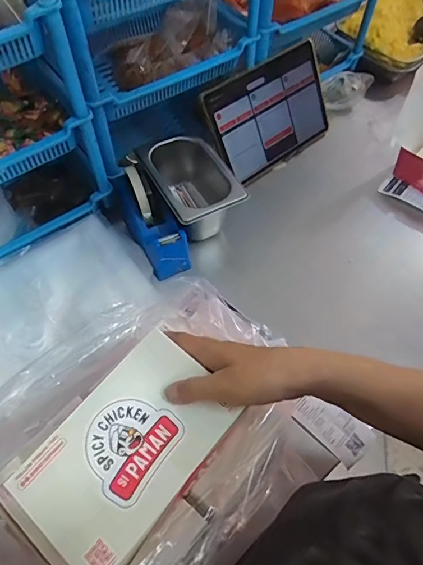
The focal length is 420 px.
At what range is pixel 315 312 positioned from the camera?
28.57 inches

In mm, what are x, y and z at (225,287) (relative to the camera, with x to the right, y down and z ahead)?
(25, 9, 732)

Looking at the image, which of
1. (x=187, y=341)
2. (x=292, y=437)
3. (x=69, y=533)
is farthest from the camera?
(x=292, y=437)

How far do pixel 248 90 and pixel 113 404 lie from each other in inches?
22.13

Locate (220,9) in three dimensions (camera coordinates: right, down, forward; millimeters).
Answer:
(15, -455, 701)

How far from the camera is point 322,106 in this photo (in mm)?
794

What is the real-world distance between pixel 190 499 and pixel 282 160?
59.4 centimetres

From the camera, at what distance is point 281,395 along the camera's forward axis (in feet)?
1.06

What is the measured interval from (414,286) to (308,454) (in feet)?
1.07

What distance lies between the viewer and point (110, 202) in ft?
2.33

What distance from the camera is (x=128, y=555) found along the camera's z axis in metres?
0.30

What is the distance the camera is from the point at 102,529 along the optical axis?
309 millimetres

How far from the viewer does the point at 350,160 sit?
0.79m

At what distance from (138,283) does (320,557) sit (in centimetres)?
41.1

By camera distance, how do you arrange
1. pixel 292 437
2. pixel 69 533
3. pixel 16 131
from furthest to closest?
pixel 16 131
pixel 292 437
pixel 69 533

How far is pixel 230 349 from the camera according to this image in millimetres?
362

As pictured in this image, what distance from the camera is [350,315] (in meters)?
0.70

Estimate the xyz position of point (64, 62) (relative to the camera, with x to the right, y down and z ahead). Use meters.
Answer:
(-0.174, -0.261, 0.498)

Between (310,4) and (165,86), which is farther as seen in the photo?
(310,4)

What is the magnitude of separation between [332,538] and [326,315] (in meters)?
0.45

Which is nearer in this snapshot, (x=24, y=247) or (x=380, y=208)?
(x=24, y=247)

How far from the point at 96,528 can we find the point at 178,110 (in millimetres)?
741

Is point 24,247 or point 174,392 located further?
point 24,247
